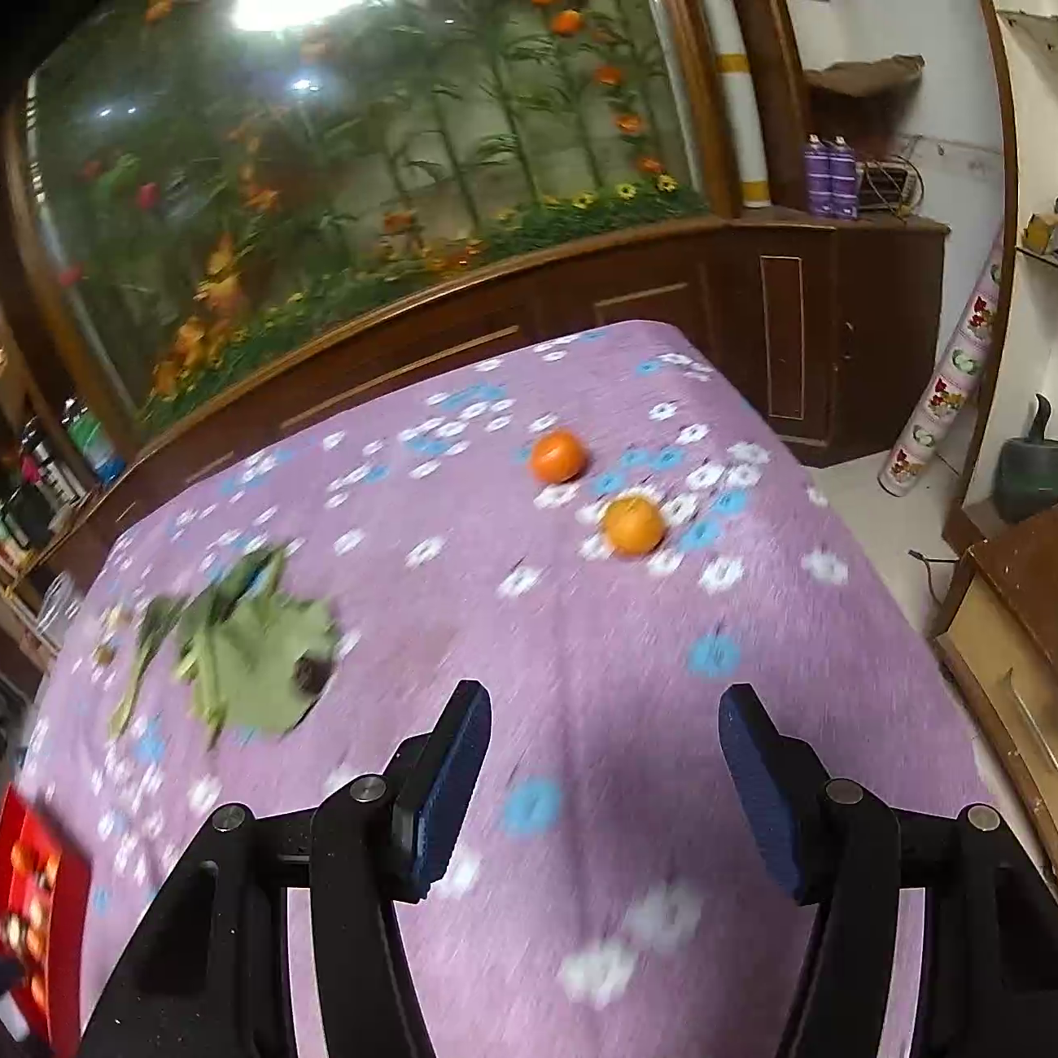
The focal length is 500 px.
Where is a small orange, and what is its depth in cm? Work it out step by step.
Position in the image: (557, 461)
Edges: (532, 470), (581, 445)
Apparent size = √((581 − 532)² + (470 − 445)²) = 55 px
Physical size ≈ 3.6 cm
Depth = focal length × physical size / apparent size = 500 × 3.6 / 55 = 32.7 cm
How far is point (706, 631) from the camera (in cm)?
23.0
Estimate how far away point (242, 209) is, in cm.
72.3
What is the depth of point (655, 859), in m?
0.17
